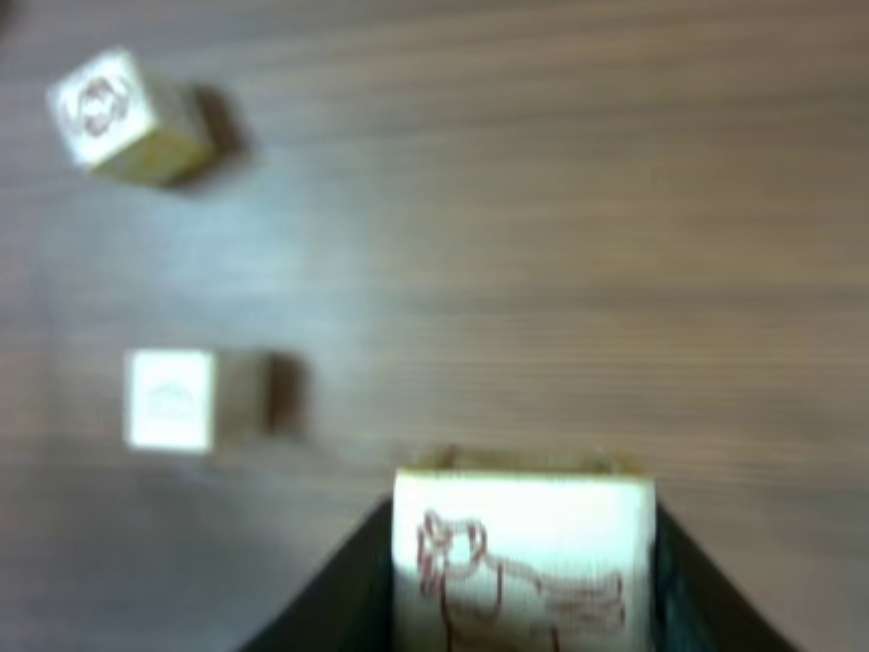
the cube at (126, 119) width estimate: 4 cm
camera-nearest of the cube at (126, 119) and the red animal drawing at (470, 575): the red animal drawing
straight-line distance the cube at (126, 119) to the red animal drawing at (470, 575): 20 cm
